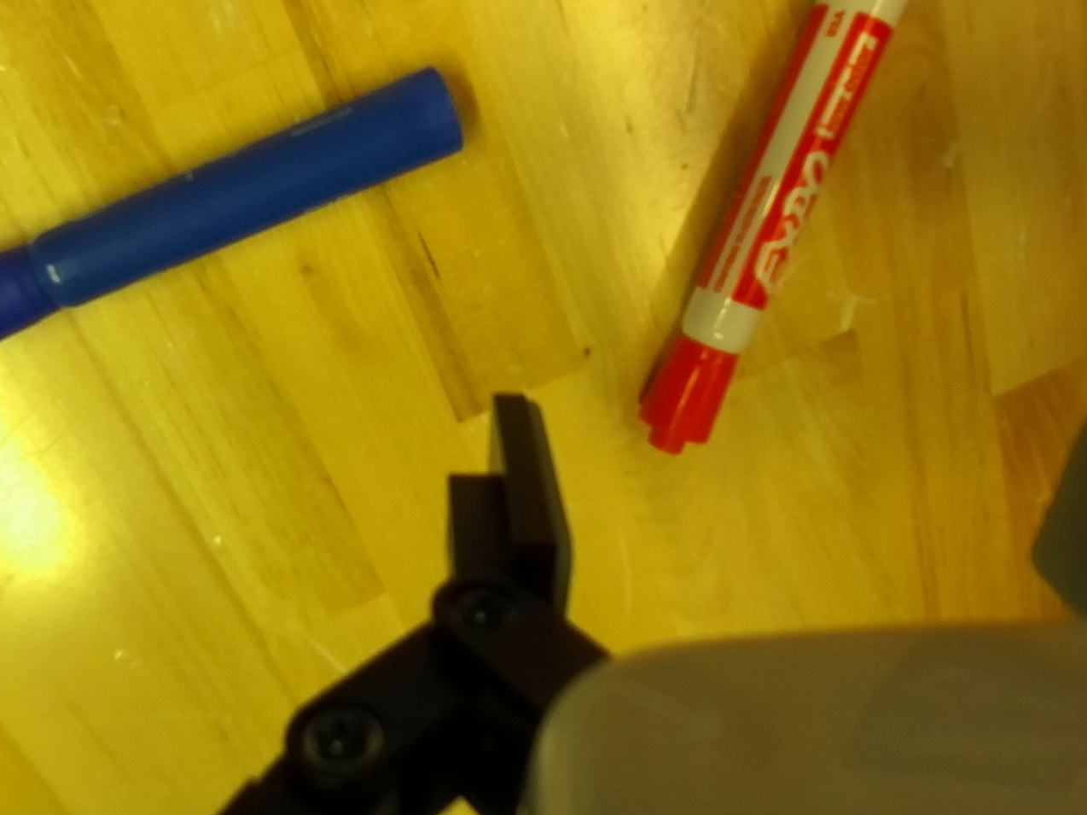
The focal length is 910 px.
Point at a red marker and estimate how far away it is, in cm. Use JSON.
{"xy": [787, 195], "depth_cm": 20.4}
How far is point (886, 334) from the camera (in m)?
0.240
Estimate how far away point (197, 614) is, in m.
0.235
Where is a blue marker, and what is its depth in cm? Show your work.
Location: (237, 204)
Endpoints: (169, 179), (200, 255)
Size in the image = sqrt((200 - 169)^2 + (255 - 179)^2) = 82 px
Physical size: about 1.6 cm
Distance from the camera = focal length * physical size / size in the image = 910 * 1.6 / 82 = 17.8 cm
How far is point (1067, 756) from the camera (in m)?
0.067
